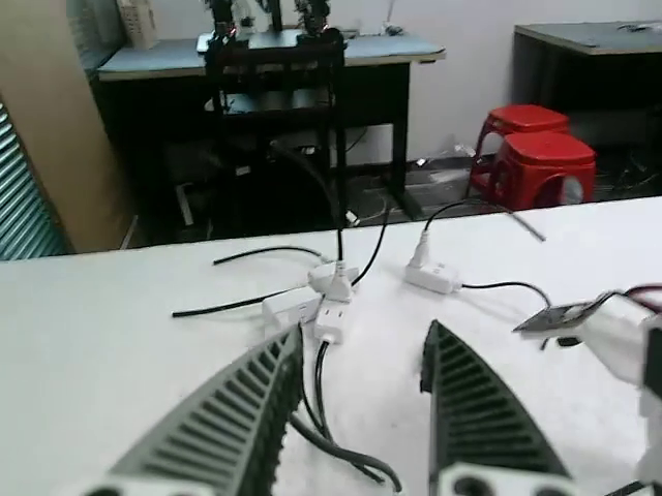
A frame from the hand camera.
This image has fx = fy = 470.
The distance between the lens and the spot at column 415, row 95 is 90.5 in.
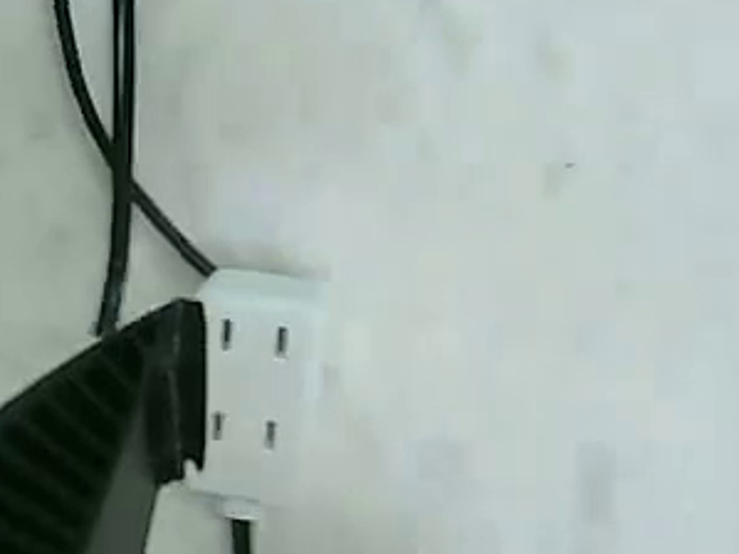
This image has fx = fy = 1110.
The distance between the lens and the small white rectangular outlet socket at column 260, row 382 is 10.4 in.
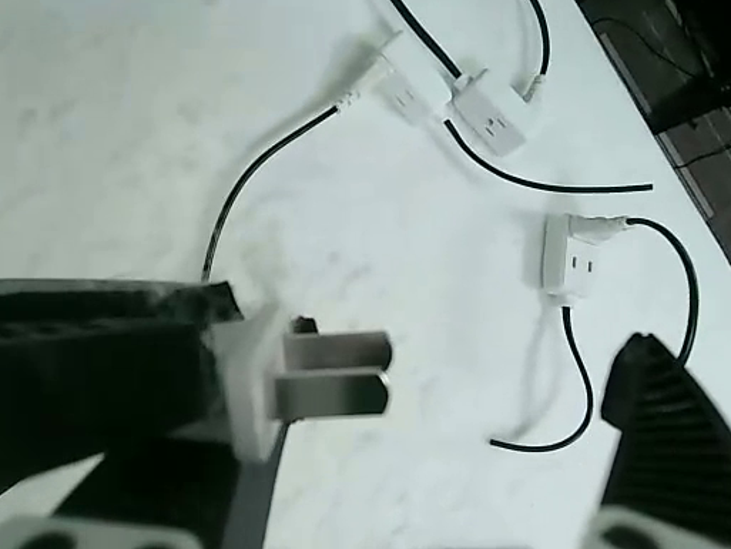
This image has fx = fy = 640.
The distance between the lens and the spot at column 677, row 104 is 58.2 in.
